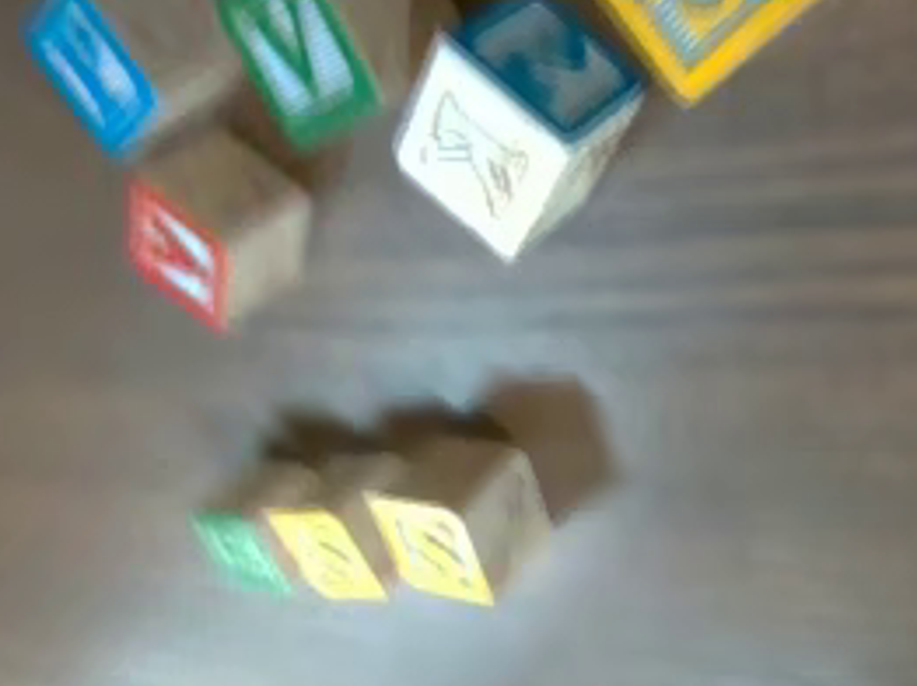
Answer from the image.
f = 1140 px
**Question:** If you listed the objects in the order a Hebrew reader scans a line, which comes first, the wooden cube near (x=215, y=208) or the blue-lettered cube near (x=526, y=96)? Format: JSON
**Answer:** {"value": "the blue-lettered cube"}

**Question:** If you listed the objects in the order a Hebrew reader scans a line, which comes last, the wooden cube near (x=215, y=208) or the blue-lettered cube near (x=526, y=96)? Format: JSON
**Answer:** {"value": "the wooden cube"}

